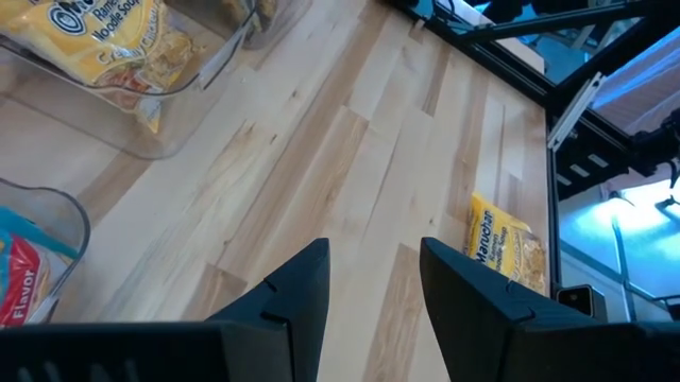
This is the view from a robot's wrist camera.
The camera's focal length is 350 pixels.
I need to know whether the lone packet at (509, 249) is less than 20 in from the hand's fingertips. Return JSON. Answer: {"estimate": true}
